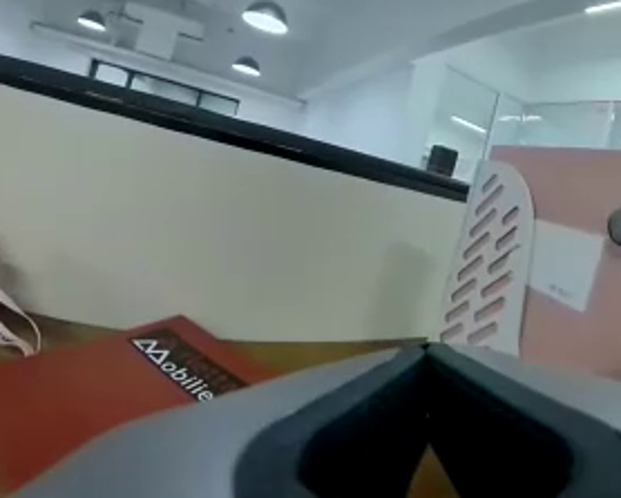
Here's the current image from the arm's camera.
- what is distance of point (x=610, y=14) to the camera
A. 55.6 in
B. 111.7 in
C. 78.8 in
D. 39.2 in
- C.
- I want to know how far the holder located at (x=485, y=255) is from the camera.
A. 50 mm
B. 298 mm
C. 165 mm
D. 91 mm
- B.
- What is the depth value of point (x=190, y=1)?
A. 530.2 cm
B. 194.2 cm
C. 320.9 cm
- A.
